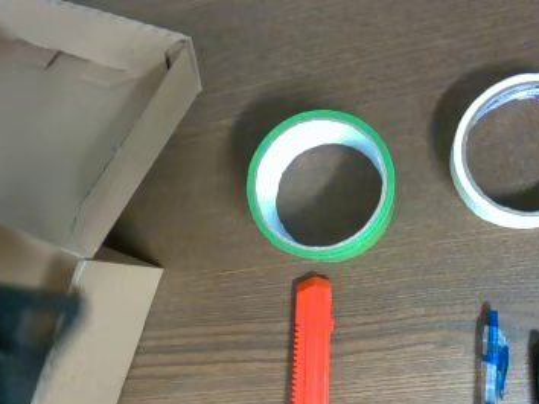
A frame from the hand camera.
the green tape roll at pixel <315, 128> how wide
about 8.8 cm
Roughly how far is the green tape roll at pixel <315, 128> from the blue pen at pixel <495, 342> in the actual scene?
about 17.6 cm
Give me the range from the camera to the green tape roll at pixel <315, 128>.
about 31.2 cm
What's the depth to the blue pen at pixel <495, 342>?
about 31.1 cm
